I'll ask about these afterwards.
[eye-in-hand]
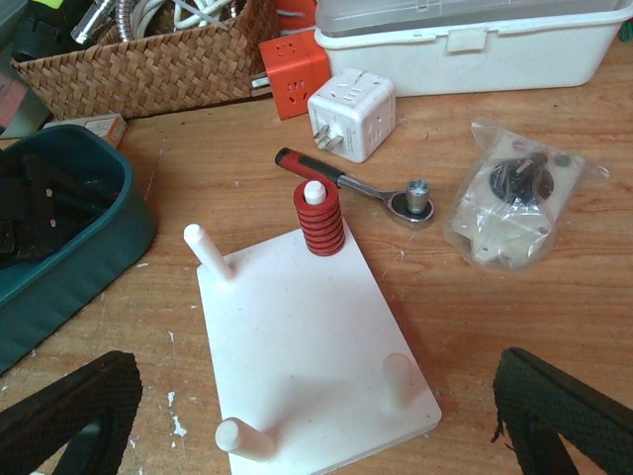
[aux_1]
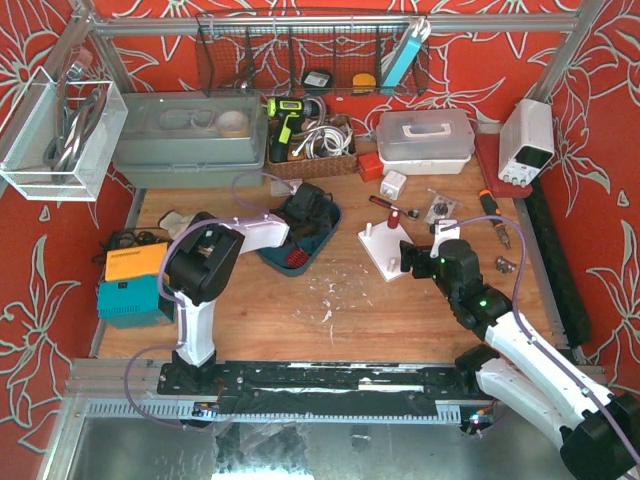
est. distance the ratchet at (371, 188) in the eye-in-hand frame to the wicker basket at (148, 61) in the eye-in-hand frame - 0.26 m
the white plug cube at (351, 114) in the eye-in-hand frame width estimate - 0.08 m
